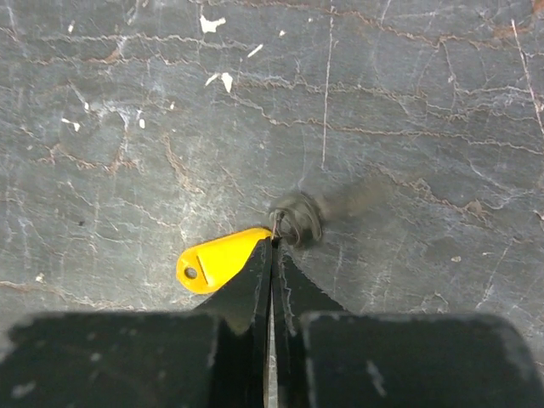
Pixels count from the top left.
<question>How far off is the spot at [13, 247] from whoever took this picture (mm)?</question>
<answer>around 175 millimetres</answer>
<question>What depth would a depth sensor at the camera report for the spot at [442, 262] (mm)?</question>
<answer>around 152 millimetres</answer>
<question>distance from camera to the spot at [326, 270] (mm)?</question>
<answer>around 158 millimetres</answer>
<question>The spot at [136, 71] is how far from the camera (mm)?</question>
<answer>around 161 millimetres</answer>
